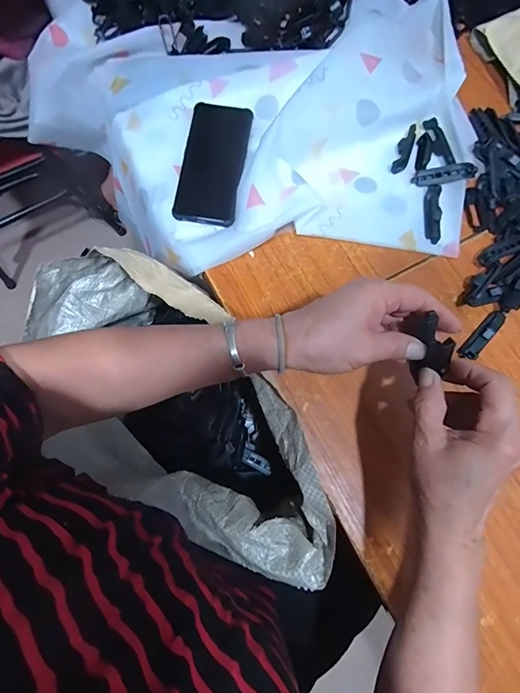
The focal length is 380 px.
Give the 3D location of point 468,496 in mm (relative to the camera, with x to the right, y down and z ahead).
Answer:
(143, 103, 259)

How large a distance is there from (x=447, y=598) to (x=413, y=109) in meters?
0.524

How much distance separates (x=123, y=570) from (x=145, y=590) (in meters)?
0.020

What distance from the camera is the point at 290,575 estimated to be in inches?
13.56

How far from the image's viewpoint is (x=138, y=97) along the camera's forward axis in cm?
49.5

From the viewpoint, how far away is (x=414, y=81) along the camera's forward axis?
0.470m

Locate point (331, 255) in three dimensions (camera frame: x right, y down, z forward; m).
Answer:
(0.085, -0.109, 0.451)

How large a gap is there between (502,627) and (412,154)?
525mm

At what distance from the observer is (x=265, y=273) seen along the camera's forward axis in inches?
17.55

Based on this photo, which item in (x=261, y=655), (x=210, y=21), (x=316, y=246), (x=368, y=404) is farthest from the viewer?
(x=210, y=21)

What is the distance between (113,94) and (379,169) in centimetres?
35.7

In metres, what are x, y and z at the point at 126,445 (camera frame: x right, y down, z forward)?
(-0.168, 0.125, 0.474)

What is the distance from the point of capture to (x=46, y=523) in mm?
237

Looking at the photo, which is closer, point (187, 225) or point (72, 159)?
point (187, 225)

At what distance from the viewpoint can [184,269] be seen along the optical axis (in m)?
0.455

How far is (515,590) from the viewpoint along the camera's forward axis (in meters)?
0.363

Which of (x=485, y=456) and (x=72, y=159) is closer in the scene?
(x=485, y=456)

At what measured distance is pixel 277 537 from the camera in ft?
1.188

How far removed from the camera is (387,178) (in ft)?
1.569

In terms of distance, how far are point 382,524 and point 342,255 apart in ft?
0.973

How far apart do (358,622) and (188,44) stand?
0.777 meters

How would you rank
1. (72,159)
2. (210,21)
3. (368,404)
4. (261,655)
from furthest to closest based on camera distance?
1. (72,159)
2. (210,21)
3. (368,404)
4. (261,655)

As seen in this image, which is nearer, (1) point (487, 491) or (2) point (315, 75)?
(1) point (487, 491)
